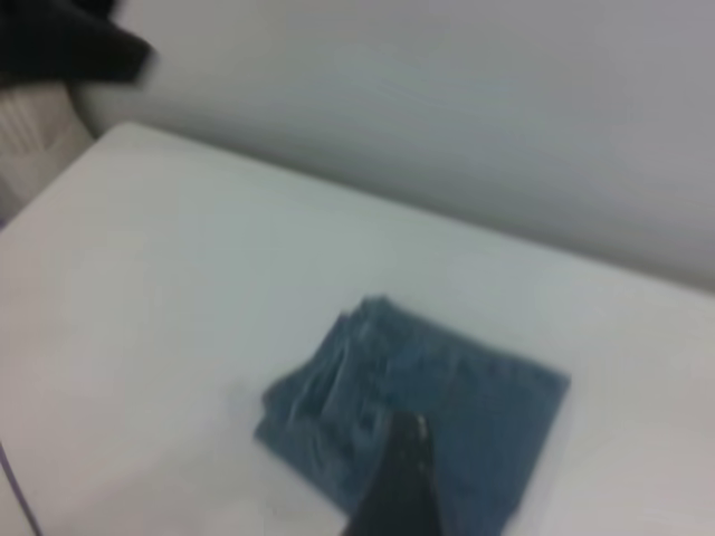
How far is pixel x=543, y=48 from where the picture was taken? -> 0.691 meters
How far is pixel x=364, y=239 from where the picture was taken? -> 0.888 meters
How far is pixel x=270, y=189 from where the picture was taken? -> 0.975 meters
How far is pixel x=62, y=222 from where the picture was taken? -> 1.001 meters
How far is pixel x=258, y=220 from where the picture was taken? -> 0.939 meters
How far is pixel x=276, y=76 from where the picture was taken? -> 0.922 meters
